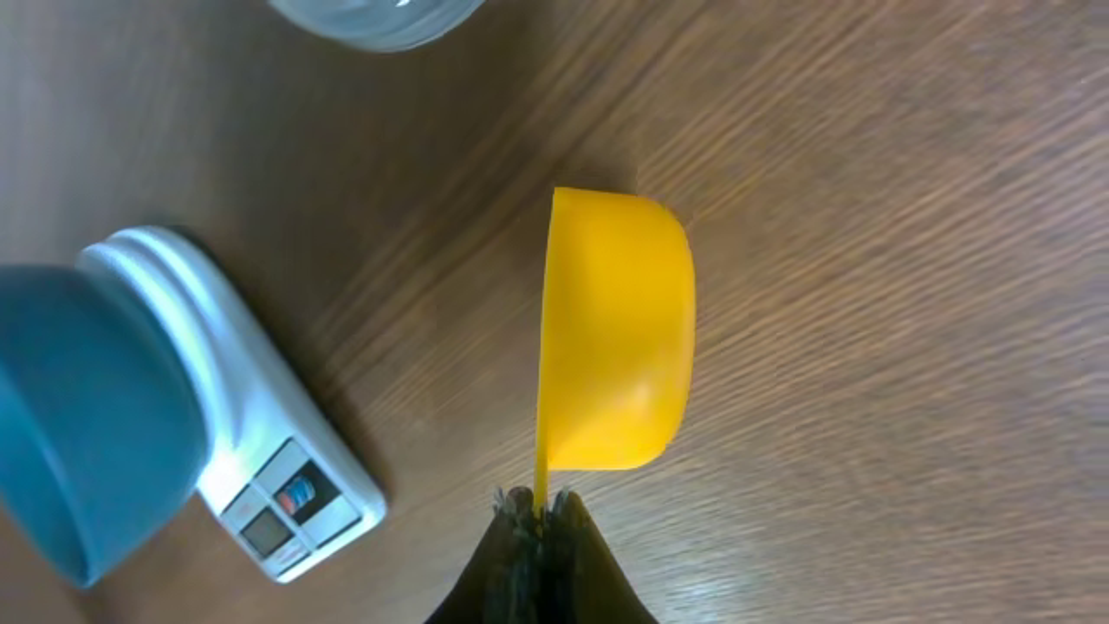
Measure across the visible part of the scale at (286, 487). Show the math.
Actual size ~ 20.7 cm
Edges: (106, 240), (332, 551)
Apparent size = sqrt((332 - 106)**2 + (551 - 240)**2) = 384 px
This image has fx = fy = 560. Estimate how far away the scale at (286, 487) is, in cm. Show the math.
Distance = focal length * actual size / apparent size = 560 * 20.7 / 384 = 30.2 cm
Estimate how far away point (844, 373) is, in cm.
15.4
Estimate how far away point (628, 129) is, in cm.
16.4
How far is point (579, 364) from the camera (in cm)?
10.4
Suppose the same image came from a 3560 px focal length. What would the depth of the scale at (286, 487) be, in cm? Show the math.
Distance = focal length * actual size / apparent size = 3560 * 20.7 / 384 = 191.9 cm
